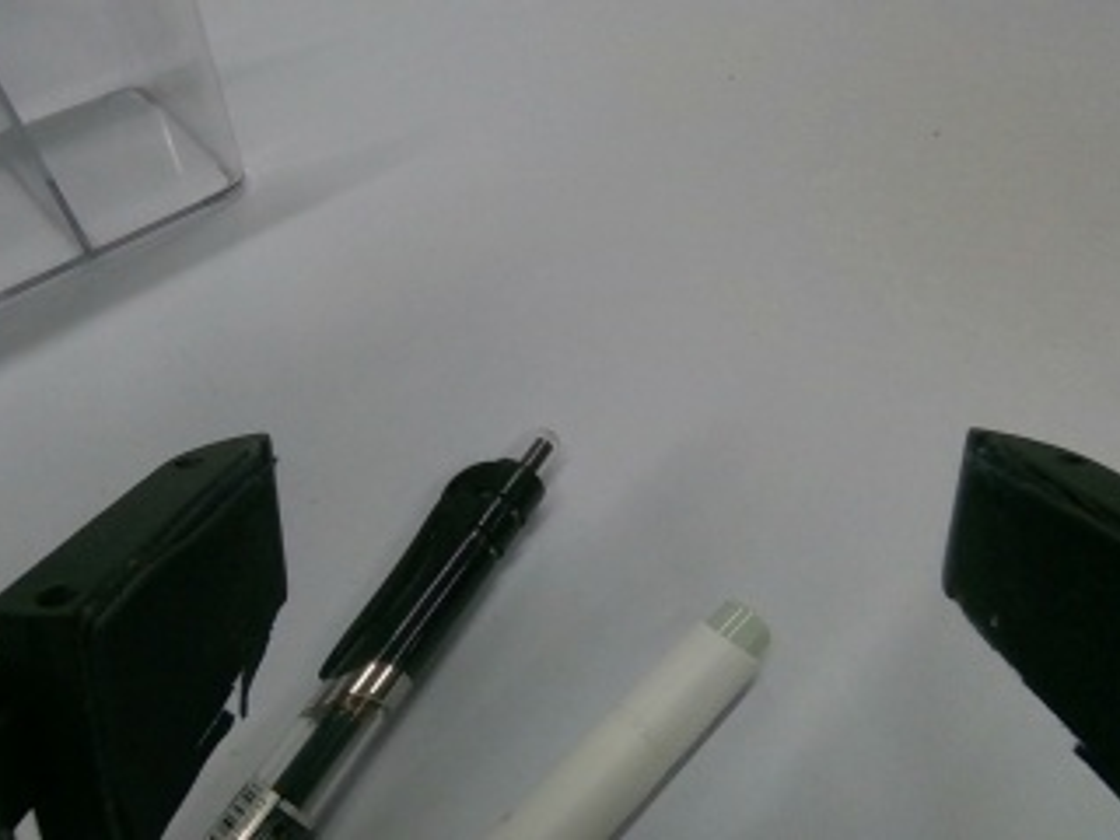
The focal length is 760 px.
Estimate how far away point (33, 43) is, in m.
0.23
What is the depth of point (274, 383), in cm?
16.2
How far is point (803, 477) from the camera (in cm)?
15.8
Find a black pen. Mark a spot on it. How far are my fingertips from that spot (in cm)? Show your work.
Where the fingertips would meet: pixel (601, 470), depth ≈ 11.4 cm
Black pen: pixel (379, 659), depth ≈ 12.3 cm
Forward = object depth − fingertip depth = 12.3 − 11.4 = 0.9 cm
Right of the fingertips ≈ -3.5 cm
Down from the fingertips ≈ 3.1 cm
Total distance = √(forward² + right² + down²) = √(0.9² + (-3.5)² + 3.1²) = 4.8 cm
